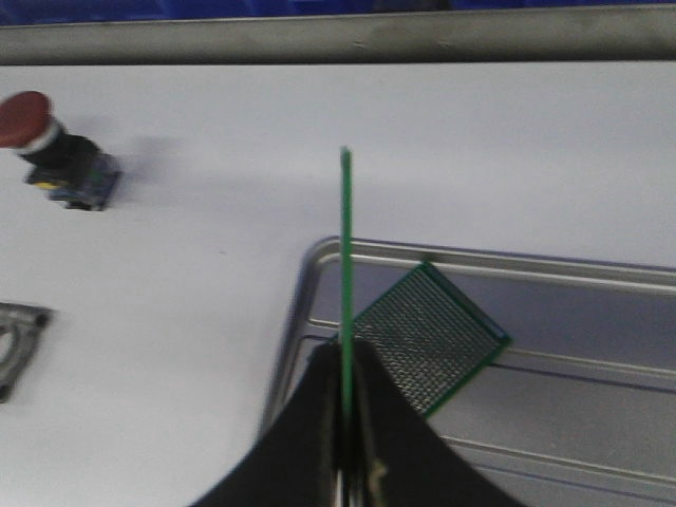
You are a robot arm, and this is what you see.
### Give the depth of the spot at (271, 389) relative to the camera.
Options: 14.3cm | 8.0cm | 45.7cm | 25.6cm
25.6cm

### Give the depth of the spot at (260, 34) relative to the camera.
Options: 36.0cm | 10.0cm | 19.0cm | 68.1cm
36.0cm

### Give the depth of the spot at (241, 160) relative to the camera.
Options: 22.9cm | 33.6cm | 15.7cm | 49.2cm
33.6cm

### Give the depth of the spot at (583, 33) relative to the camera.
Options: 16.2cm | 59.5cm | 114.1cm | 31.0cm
31.0cm

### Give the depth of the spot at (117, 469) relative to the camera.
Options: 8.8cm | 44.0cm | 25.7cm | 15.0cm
25.7cm

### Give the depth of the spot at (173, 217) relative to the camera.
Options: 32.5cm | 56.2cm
32.5cm

